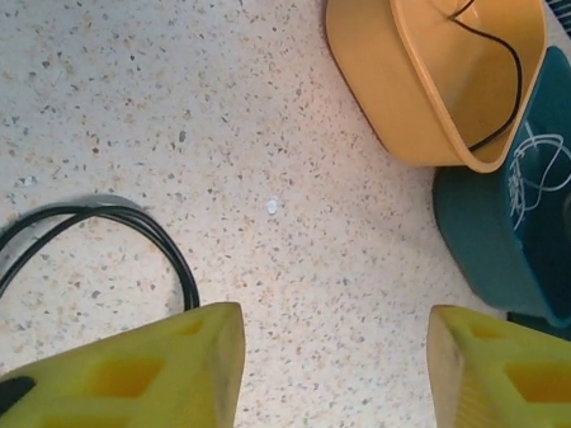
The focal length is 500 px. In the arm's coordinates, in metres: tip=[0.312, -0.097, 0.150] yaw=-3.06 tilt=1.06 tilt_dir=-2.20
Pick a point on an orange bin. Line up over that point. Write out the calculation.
Orange bin: pixel (434, 112)
Where the gripper would land: (54, 300)
Offset right in the picture: about 0.170 m
Offset up in the picture: about 0.102 m
Picture right, in the arm's axes = (cos(yaw), sin(yaw)) = (cos(-3.06), sin(-3.06)) = (-0.997, -0.082)
Picture up, in the arm's axes = (-sin(yaw), cos(yaw)) = (0.082, -0.997)
Move = offset right * picture right + offset up * picture up = 0.170 * (-0.997, -0.082) + 0.102 * (0.082, -0.997) = (-0.161, -0.116) m
Goal = tip + move = (0.312, -0.097) + (-0.161, -0.116) = (0.151, -0.213) m
Distance to move = sqrt((-0.161)^2 + (-0.116)^2) = 0.198 m
Already lined up (within 0.02 m)? 0.198 >= 0.02, so no
